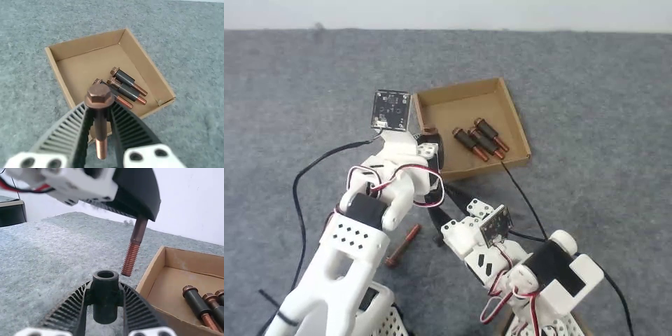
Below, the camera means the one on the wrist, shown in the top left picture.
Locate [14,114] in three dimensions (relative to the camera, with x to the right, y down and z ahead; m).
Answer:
(-0.136, 0.041, 0.221)

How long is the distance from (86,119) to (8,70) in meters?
0.218

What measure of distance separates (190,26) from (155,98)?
277mm

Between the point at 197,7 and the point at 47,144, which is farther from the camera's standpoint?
the point at 197,7

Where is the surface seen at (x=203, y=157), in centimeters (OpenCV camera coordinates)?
(14.3, 11.3, 24.7)

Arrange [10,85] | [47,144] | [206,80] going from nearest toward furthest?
[47,144] → [10,85] → [206,80]

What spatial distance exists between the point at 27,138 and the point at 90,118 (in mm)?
146

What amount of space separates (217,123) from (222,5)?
1.577 feet

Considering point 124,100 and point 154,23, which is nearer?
point 124,100

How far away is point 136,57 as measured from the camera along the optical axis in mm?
308

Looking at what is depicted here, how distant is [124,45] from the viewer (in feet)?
1.065

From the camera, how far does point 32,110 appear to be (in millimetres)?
230

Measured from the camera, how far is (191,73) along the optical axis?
337 millimetres

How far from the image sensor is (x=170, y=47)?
1.218 ft

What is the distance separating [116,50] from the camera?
0.328 meters

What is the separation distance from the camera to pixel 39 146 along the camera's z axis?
0.083 m

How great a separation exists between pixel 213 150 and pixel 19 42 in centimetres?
38.2

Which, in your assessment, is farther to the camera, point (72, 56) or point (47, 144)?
point (72, 56)

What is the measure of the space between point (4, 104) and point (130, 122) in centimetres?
20.7

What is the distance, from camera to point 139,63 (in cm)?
30.8

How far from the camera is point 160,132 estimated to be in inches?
9.98

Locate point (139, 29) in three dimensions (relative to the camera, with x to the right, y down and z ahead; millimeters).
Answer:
(67, -133, 382)

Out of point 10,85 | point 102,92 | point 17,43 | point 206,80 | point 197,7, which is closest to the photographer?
point 102,92
